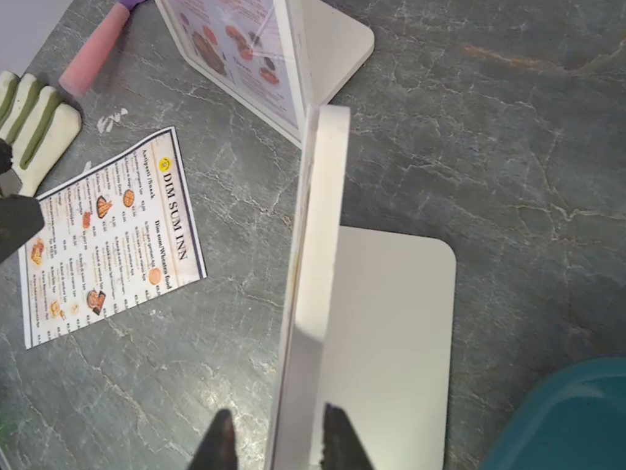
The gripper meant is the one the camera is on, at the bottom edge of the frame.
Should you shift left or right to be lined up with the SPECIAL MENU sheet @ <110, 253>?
left
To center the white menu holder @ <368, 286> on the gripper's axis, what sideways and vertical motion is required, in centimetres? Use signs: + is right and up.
+6.5, -9.6
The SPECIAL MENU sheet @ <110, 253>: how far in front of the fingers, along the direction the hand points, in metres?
0.261
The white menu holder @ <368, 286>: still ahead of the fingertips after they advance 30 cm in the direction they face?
nope
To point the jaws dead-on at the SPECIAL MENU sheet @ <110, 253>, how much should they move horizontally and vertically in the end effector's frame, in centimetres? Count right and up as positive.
-15.7, -12.5
